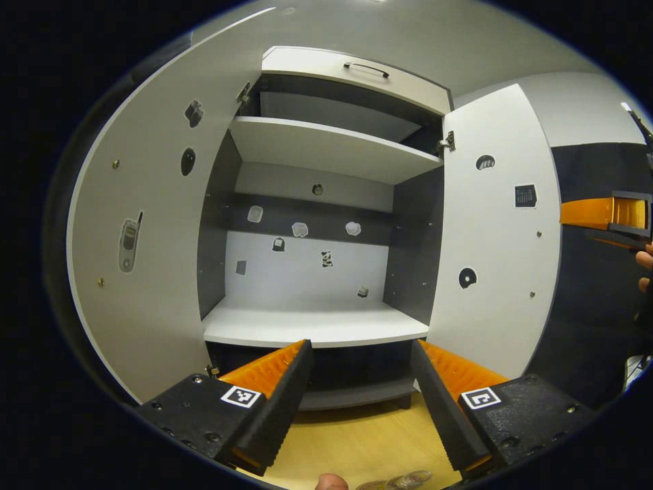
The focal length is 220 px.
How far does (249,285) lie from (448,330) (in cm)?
50.4

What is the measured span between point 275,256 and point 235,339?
312 mm

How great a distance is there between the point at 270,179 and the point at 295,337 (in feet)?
1.54

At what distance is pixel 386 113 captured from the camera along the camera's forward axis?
1.541ft

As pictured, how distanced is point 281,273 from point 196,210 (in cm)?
35.1

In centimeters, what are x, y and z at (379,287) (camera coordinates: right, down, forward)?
(16.4, 15.1, 64.8)

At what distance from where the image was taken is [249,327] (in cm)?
36.6

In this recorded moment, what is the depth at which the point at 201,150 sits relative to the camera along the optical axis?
23.4cm

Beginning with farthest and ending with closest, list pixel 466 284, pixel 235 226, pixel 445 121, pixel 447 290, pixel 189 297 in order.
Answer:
pixel 235 226, pixel 445 121, pixel 447 290, pixel 466 284, pixel 189 297

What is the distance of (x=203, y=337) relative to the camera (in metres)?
0.30

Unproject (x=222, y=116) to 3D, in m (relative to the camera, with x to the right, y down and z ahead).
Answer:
(-0.180, -0.230, 0.263)

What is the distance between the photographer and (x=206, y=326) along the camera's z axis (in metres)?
0.33

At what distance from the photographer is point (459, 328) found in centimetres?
30.2

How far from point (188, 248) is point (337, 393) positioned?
1.412 ft

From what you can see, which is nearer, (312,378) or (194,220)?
(194,220)

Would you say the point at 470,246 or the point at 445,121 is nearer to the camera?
the point at 470,246

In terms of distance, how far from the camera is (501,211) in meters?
0.26

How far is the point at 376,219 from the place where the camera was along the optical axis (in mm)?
644

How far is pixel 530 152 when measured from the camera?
0.19m

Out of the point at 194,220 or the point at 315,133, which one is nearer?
the point at 194,220

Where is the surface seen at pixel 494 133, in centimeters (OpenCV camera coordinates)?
(29.7, -24.3, 26.1)

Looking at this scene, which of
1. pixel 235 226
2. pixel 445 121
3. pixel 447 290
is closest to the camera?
pixel 447 290

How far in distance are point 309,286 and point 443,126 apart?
0.61 m
